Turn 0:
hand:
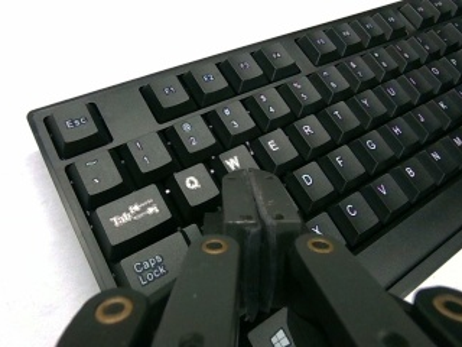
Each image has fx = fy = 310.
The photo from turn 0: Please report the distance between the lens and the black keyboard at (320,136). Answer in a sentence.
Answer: Seen from the camera, the black keyboard at (320,136) lies at a depth of 135 millimetres.
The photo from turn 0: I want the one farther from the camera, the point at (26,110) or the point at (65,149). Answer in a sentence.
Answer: Measured from the camera, the farther of the point at (26,110) and the point at (65,149) is the point at (26,110).
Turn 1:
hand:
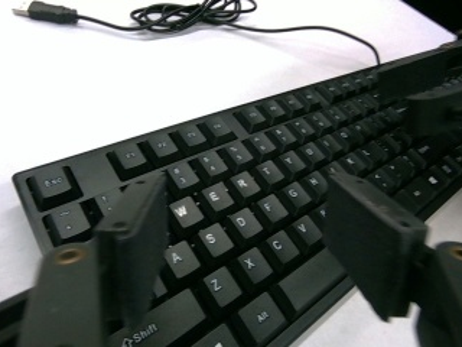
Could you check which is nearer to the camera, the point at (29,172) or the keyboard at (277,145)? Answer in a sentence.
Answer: Out of the point at (29,172) and the keyboard at (277,145), closest to the camera is the point at (29,172).
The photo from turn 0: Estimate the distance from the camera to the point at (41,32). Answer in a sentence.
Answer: Measured from the camera, the point at (41,32) is 154 millimetres away.
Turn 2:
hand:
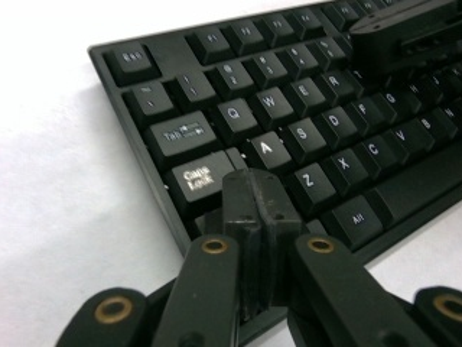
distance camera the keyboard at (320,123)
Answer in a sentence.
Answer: The keyboard at (320,123) has a depth from the camera of 140 millimetres.
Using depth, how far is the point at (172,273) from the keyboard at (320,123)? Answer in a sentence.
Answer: Taking depth into account, the point at (172,273) and the keyboard at (320,123) are 88 millimetres apart.
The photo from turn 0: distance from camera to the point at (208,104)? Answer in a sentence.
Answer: The estimated depth of the point at (208,104) from the camera is 133 millimetres.
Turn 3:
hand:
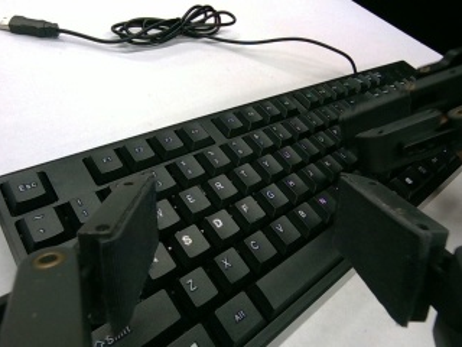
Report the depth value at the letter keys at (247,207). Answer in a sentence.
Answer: The letter keys at (247,207) appear at a camera distance of 169 millimetres.
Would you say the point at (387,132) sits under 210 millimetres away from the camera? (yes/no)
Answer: Yes.
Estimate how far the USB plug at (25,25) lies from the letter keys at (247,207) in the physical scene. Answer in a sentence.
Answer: A straight line from the letter keys at (247,207) to the USB plug at (25,25) would be 231 millimetres long.
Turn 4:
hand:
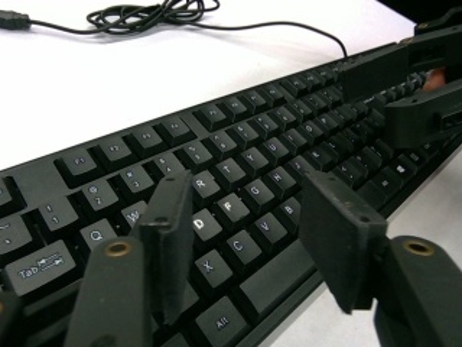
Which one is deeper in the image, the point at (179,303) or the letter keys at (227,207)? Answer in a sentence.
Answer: Ranking the letter keys at (227,207) and the point at (179,303) by depth, the farther comes out as the letter keys at (227,207).
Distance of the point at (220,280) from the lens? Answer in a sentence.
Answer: The point at (220,280) has a depth from the camera of 136 millimetres.
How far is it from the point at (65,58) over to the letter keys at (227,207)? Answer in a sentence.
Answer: The real-world distance between the point at (65,58) and the letter keys at (227,207) is approximately 176 millimetres.
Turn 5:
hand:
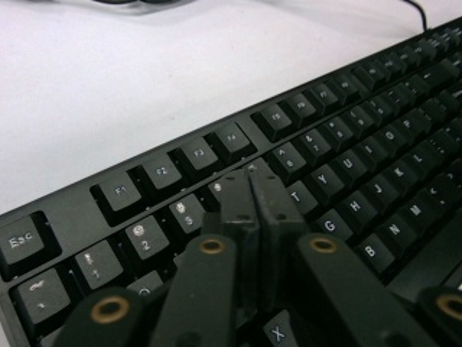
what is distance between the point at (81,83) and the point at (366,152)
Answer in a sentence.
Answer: The segment joining the point at (81,83) and the point at (366,152) has a length of 161 millimetres.
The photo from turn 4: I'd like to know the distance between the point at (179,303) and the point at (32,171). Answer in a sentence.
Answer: The distance from the point at (179,303) to the point at (32,171) is 110 millimetres.
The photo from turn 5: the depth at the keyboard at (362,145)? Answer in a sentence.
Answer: The image puts the keyboard at (362,145) at a depth of 168 millimetres.
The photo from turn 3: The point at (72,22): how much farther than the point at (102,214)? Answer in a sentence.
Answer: The depth gap between the point at (102,214) and the farther point at (72,22) is 203 millimetres.
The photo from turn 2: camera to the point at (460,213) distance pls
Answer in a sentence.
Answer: The point at (460,213) lies at roughly 159 millimetres from the camera.
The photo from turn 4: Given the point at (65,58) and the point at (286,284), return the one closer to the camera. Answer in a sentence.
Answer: Looking at the point at (65,58) and the point at (286,284), the camera sits closer to the point at (286,284).
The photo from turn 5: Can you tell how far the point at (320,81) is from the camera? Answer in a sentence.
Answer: The point at (320,81) has a depth from the camera of 189 millimetres.
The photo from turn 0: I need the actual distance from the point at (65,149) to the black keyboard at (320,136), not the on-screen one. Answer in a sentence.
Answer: The estimated distance from the black keyboard at (320,136) to the point at (65,149) is 101 millimetres.
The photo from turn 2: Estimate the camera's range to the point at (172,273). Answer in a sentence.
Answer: From the lens, the point at (172,273) is about 115 millimetres away.
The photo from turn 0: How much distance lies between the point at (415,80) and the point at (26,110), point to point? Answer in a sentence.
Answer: The actual distance between the point at (415,80) and the point at (26,110) is close to 190 millimetres.
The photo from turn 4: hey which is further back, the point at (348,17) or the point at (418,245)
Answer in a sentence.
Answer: Looking at the point at (348,17) and the point at (418,245), the one further back is the point at (348,17).
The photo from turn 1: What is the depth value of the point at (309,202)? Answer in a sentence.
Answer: The range from the camera to the point at (309,202) is 177 millimetres.
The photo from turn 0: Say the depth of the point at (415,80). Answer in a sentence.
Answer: The distance from the camera to the point at (415,80) is 166 millimetres.
